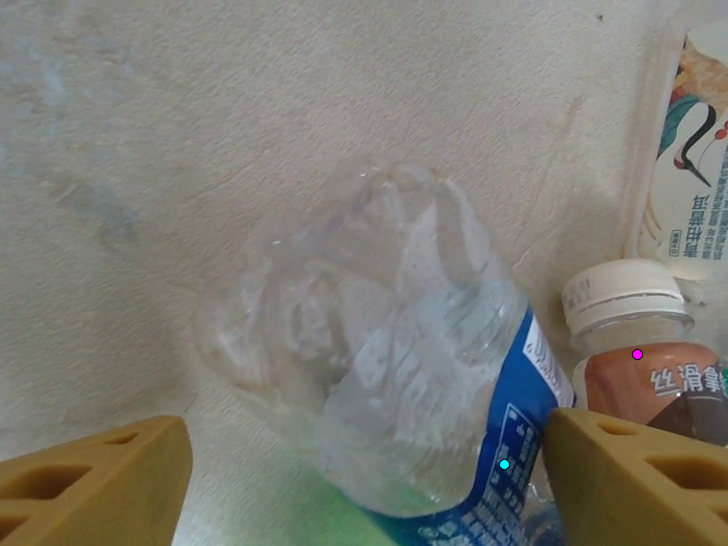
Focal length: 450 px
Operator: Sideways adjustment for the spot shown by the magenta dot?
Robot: right 7.4 centimetres
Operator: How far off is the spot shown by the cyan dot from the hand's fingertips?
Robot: 2.9 centimetres
